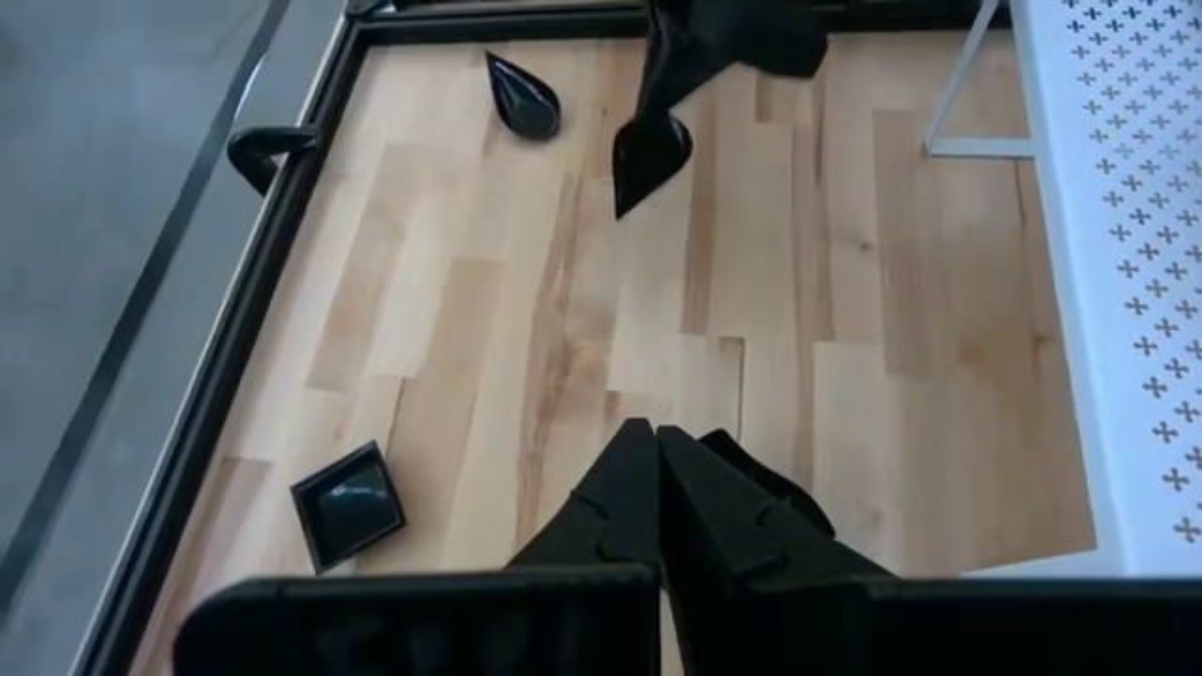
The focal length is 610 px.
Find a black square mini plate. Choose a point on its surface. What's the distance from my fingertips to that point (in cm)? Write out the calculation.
Where the fingertips would meet: pixel (662, 449), depth ≈ 11.0 cm
Black square mini plate: pixel (348, 504), depth ≈ 38.4 cm
Ahead = object depth − fingertip depth = 38.4 − 11.0 = 27.4 cm
Right of the fingertips ≈ -17.4 cm
Down from the fingertips ≈ 8.3 cm
Distance = √(ahead² + right² + down²) = √(27.4² + (-17.4)² + 8.3²) = 33.5 cm
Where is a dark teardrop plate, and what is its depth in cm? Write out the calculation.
Position in the image: (523, 96)
Edges: (491, 82), (558, 127)
Size in the image = √((558 − 491)² + (127 − 82)²) = 81 px
Actual size ≈ 6.9 cm
Distance = focal length × actual size / size in the image = 610 × 6.9 / 81 = 52.0 cm
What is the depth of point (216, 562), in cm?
39.1
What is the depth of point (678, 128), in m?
0.397
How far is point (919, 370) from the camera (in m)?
0.379
